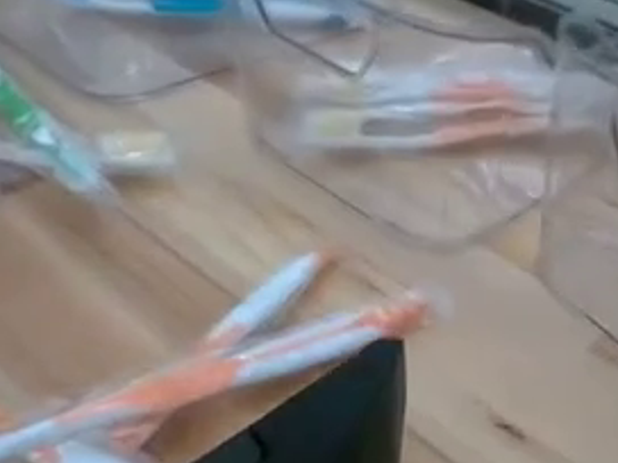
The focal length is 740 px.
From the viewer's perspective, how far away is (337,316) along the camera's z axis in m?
0.278

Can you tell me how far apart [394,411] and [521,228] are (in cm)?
25.4

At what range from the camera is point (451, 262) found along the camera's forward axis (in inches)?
12.33

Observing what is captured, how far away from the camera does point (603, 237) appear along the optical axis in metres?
0.267

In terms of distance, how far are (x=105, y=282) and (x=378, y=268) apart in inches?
4.15

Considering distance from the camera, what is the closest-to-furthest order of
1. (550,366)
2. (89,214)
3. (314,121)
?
(550,366) < (89,214) < (314,121)

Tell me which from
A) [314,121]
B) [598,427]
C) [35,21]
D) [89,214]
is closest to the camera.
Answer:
[598,427]

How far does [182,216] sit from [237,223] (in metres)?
0.024

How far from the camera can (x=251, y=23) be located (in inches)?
13.47

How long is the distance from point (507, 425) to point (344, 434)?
18.7 centimetres

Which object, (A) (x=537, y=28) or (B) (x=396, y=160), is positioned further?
(A) (x=537, y=28)

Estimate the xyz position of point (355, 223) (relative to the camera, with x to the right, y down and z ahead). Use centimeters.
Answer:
(2.2, -0.3, 33.4)

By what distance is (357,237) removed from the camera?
0.326 metres

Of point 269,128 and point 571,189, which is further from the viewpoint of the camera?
point 269,128

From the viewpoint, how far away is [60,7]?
493 millimetres

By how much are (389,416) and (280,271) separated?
0.689 ft

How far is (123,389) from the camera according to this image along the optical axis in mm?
243

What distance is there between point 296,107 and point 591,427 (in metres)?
0.220

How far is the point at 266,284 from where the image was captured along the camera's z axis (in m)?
0.293

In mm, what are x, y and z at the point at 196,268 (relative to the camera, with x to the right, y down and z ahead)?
(-43, 15, 311)

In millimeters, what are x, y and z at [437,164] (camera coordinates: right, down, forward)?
(65, -34, 373)

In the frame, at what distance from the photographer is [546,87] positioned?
416mm

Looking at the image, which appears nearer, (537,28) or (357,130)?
(357,130)
